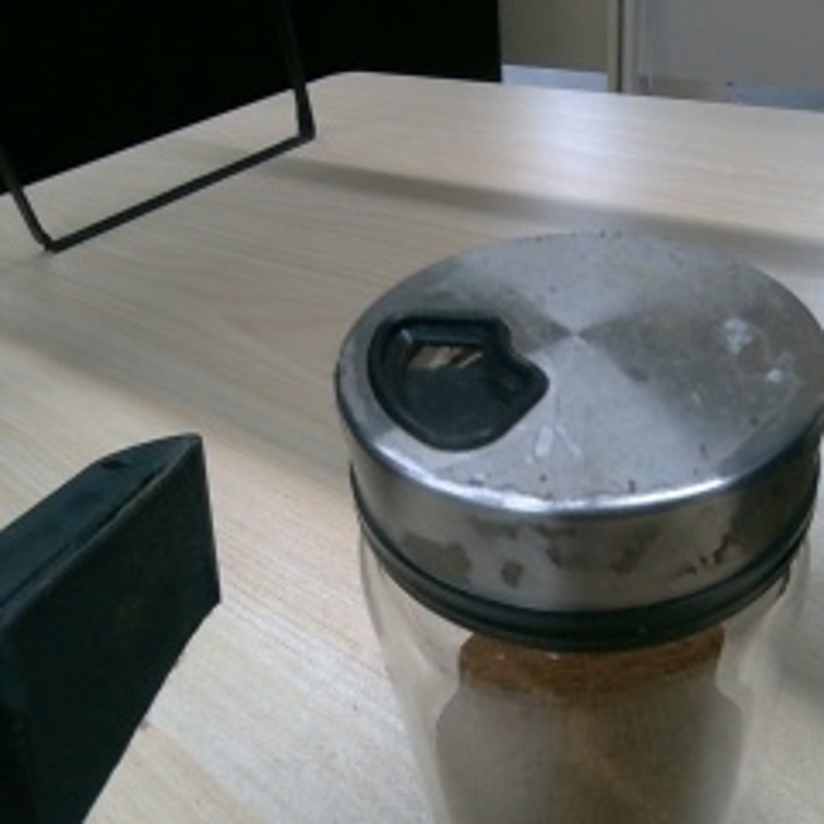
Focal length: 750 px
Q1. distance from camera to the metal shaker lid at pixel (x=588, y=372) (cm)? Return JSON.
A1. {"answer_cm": 8.0}

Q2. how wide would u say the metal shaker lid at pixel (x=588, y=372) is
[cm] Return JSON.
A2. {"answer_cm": 4.6}

